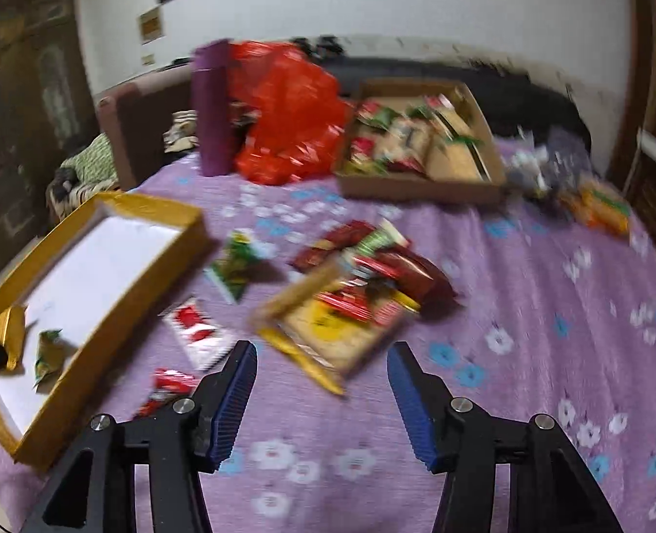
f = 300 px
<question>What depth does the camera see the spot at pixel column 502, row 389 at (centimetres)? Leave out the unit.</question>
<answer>18.3</answer>
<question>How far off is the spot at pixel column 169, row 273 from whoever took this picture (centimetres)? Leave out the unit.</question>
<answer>26.1</answer>
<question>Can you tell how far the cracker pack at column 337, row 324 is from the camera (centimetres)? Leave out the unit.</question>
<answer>21.5</answer>
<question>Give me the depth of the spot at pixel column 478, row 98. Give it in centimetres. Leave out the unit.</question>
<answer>111.5</answer>
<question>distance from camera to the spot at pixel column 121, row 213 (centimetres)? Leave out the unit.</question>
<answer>35.3</answer>
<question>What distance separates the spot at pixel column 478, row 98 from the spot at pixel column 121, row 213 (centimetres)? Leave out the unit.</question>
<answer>144.9</answer>
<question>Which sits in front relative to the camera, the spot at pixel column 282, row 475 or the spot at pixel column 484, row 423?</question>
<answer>spot at pixel column 484, row 423</answer>
